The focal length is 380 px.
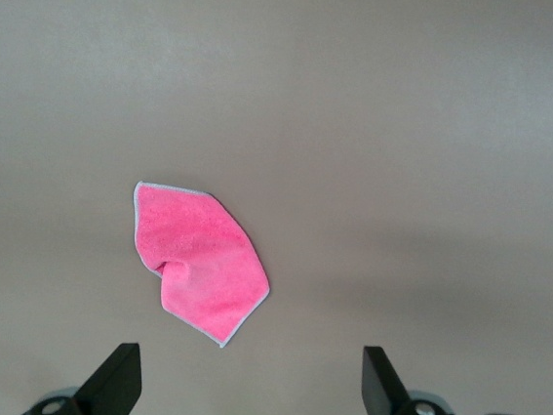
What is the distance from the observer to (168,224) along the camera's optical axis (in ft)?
1.820

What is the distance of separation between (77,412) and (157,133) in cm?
46.8

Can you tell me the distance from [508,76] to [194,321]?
22.42 inches

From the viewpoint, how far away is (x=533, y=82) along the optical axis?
0.497 metres

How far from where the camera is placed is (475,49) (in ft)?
1.612

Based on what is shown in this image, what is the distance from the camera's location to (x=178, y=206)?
0.550 m

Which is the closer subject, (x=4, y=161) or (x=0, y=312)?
(x=4, y=161)

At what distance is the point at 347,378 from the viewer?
1.980ft

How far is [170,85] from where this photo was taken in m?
0.516

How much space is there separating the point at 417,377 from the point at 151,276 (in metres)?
0.454

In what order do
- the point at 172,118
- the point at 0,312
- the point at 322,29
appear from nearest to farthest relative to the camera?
the point at 322,29 < the point at 172,118 < the point at 0,312

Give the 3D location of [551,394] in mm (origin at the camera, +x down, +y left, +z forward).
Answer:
(302, -446, 595)

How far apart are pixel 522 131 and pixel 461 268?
8.20 inches

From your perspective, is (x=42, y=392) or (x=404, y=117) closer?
(x=404, y=117)

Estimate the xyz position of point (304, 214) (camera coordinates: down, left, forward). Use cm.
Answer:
(1.0, -4.1, 54.8)

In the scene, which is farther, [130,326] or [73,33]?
[130,326]

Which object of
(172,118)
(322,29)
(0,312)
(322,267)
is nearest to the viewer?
(322,29)

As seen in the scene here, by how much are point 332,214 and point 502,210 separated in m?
0.245

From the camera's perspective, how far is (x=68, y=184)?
55.2 cm

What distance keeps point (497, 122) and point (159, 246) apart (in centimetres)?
50.8

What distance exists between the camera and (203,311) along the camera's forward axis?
1.919ft

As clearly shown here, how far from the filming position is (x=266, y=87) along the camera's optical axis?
51.2cm

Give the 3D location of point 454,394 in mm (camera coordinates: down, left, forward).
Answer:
(305, -292, 602)
